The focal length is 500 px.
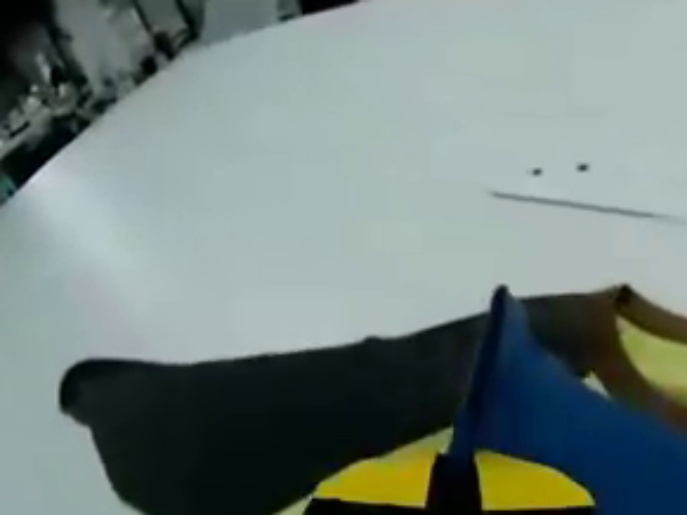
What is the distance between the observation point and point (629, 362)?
0.205 metres

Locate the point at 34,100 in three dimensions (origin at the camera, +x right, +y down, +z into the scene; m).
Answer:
(-3.266, -1.485, 4.291)

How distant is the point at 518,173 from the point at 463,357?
0.167m

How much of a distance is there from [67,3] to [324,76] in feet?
17.029

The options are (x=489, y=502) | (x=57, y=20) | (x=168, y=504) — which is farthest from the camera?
(x=57, y=20)

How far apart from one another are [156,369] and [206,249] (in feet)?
0.473

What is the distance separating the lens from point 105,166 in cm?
93.0

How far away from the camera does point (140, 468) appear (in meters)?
0.301

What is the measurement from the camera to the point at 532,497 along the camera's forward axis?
8.3cm

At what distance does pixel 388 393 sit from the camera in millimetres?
263

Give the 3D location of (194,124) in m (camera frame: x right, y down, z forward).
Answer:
(-0.268, -0.226, 0.838)

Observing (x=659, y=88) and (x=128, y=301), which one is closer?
(x=659, y=88)

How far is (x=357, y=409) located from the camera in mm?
264

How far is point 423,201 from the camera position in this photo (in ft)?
1.247

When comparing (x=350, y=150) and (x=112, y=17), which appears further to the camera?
(x=112, y=17)

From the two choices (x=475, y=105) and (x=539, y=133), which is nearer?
(x=539, y=133)

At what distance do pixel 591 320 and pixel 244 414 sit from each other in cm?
20.9

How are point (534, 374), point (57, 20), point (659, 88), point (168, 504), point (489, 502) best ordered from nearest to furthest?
1. point (489, 502)
2. point (534, 374)
3. point (168, 504)
4. point (659, 88)
5. point (57, 20)

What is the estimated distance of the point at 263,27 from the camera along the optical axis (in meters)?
1.412

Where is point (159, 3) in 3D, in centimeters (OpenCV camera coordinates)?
(-216.5, -270.7, 481.1)

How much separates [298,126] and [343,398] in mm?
412

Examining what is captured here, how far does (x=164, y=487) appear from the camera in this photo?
0.920 ft

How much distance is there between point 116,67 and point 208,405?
17.900ft
